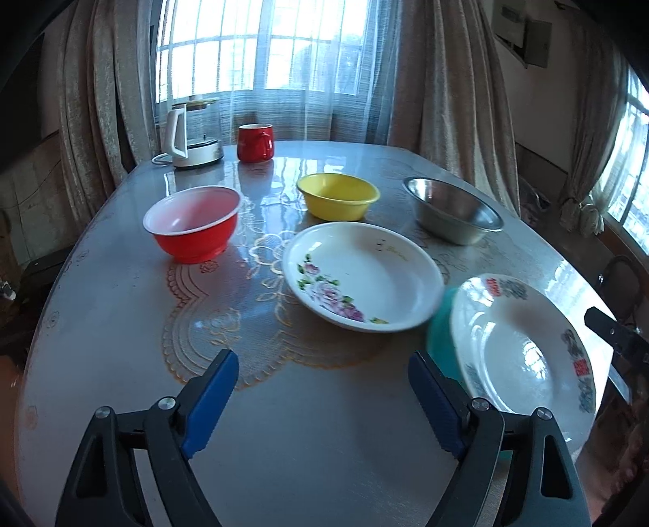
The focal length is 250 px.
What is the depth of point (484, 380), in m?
0.139
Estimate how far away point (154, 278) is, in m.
0.220
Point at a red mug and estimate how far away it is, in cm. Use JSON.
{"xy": [255, 145], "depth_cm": 47.4}
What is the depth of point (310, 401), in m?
0.154
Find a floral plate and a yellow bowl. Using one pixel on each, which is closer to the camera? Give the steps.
Floral plate: pixel (364, 277), depth ≈ 25.0 cm
Yellow bowl: pixel (345, 189), depth ≈ 37.1 cm
Depths: 25.0 < 37.1
Answer: floral plate
